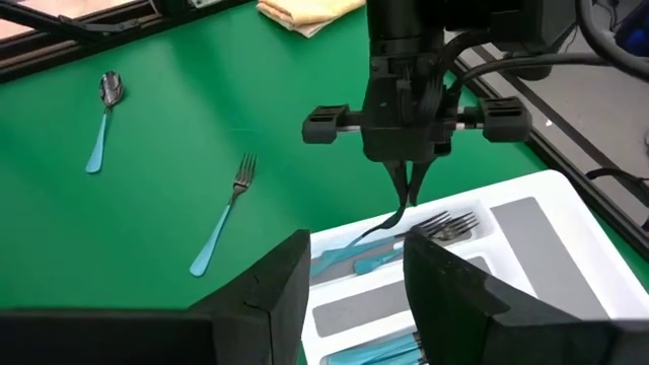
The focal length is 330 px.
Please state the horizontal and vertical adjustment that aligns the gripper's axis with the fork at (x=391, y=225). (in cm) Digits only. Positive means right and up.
[7.1, -13.3]

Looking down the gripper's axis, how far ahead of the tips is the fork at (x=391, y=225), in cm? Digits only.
26.4

